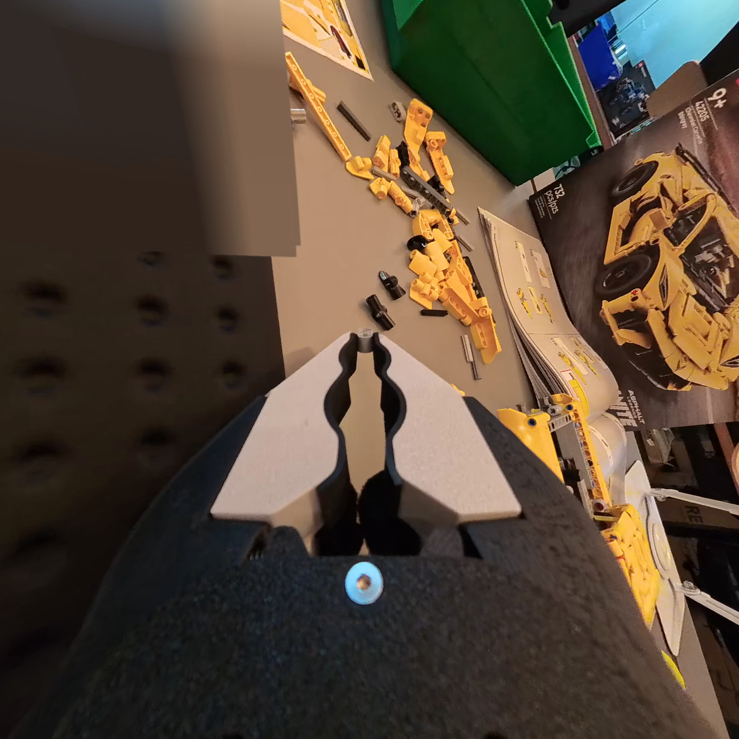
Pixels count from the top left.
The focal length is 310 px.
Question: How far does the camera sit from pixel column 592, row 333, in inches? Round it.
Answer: 18

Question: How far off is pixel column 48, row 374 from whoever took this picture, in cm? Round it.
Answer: 8

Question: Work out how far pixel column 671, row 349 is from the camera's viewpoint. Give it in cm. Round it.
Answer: 40

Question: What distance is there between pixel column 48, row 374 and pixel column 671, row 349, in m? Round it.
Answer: 0.58

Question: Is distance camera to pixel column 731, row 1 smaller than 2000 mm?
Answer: no

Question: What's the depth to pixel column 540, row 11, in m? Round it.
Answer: 0.42

